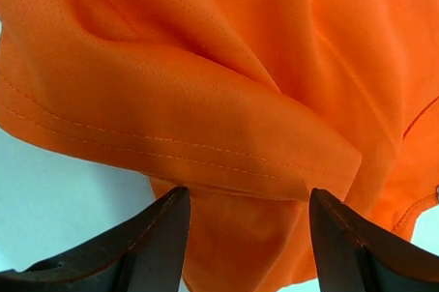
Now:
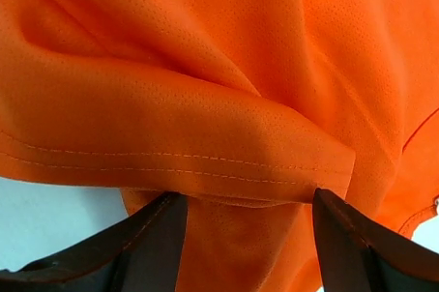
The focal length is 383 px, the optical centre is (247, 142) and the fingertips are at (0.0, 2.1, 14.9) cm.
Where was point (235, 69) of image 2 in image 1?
[248, 50]
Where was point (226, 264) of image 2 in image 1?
[239, 244]
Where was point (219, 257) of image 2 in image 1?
[231, 238]
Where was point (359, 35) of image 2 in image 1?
[361, 22]
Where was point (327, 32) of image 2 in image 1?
[331, 18]
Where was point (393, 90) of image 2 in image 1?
[394, 76]
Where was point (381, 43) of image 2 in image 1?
[383, 31]
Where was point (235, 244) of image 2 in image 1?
[246, 226]
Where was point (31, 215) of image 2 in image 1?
[50, 182]
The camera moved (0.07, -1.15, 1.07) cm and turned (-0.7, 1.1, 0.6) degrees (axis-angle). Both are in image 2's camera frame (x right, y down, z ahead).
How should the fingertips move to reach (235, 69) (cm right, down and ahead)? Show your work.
Match in image 1: (248, 50)
Lens distortion: small
Corrected for the turn = (248, 50) rotated by (0.7, -1.1, -0.6) degrees = (240, 45)
Disparity in y = 45 - 69 = -24 px
Pixels from centre = 45 - 142 = -97 px
Depth = (focal length × move down - pixels from centre × move ahead) / disparity = (383 × (-1.15) - (-97) × 1.07) / (-24) = (-440.45 - (-103.79)) / (-24) = -336.66 / (-24) = 14.0 cm
Right of the camera = (x - centre x) × depth / focal length = (235 - 247) × 14.0 / 383 = -0.4 cm
Down from the camera = (y - centre y) × depth / focal length = (69 - 142) × 14.0 / 383 = -2.7 cm
Offset = (right, down, depth) - fingertips = (-0.4, -2.7, 14.0) - (0.0, 2.1, 14.9) = (-0.4, -4.8, -0.9) cm
If I closed now, would that point be between the fingertips? no
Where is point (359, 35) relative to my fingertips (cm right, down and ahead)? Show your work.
Match in image 1: (361, 22)
Lens distortion: small
Corrected for the turn = (361, 22) rotated by (0.7, -1.1, -0.6) degrees = (352, 16)
Disparity in y = 16 - 35 = -19 px
Pixels from centre = 16 - 142 = -126 px
Depth = (focal length × move down - pixels from centre × move ahead) / disparity = (383 × (-1.15) - (-126) × 1.07) / (-19) = (-440.45 - (-134.82)) / (-19) = -305.63 / (-19) = 16.1 cm
Right of the camera = (x - centre x) × depth / focal length = (359 - 247) × 16.1 / 383 = 4.7 cm
Down from the camera = (y - centre y) × depth / focal length = (35 - 142) × 16.1 / 383 = -4.5 cm
Offset = (right, down, depth) - fingertips = (4.7, -4.5, 16.1) - (0.0, 2.1, 14.9) = (4.7, -6.6, 1.2) cm
If I closed now, would that point be between the fingertips? no
